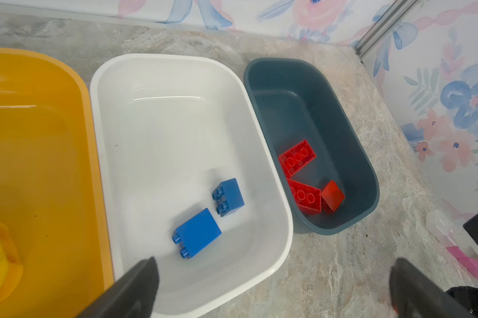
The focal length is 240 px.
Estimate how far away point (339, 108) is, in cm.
39.7
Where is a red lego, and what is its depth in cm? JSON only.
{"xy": [294, 159], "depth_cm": 35.7}
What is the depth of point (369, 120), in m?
0.541
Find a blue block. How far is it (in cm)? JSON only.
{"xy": [198, 231], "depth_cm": 25.8}
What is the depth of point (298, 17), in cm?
53.5
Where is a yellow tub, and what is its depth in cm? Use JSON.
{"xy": [14, 155], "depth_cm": 22.6}
